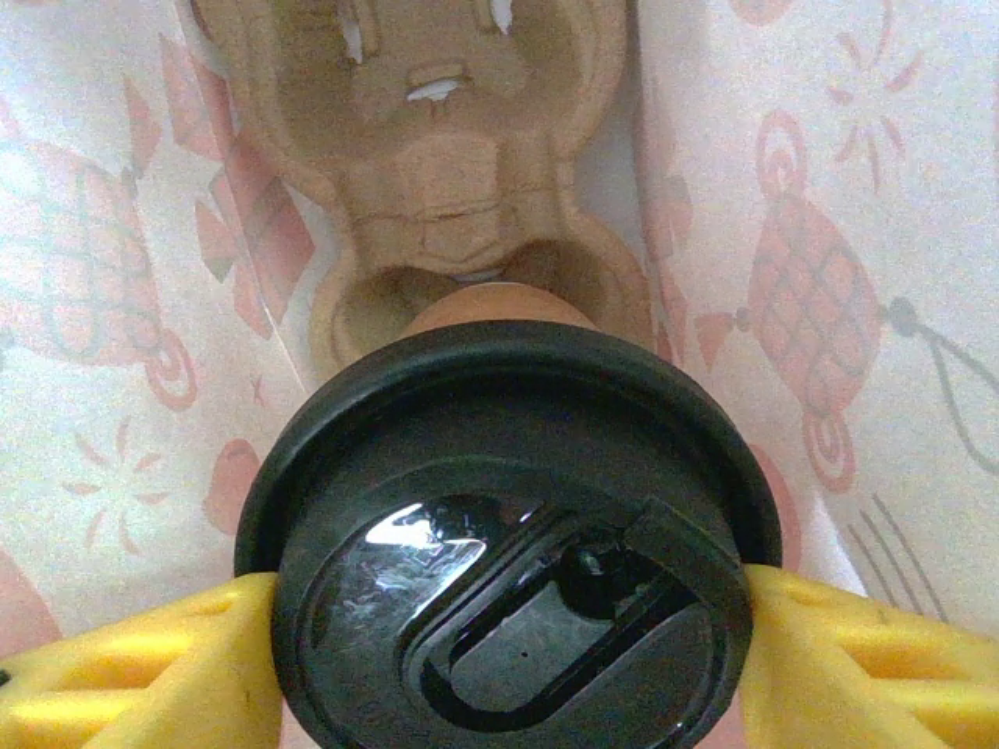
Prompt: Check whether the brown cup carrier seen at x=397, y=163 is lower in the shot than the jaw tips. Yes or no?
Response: no

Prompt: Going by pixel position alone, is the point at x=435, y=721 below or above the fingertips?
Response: below

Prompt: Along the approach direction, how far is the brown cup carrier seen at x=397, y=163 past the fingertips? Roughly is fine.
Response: approximately 12cm

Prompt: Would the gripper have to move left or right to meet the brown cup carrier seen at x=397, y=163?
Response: left

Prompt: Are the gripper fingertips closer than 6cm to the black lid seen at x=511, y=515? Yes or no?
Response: yes

